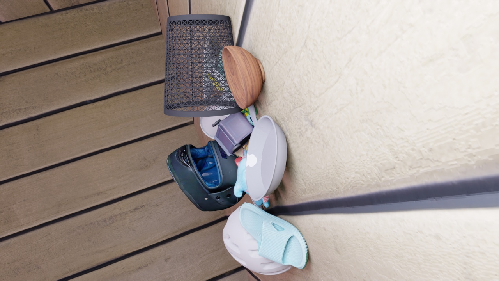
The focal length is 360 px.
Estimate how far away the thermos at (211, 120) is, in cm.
120.8
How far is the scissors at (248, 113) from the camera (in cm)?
103.4
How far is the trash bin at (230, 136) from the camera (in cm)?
105.9
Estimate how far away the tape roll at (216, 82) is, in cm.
113.3
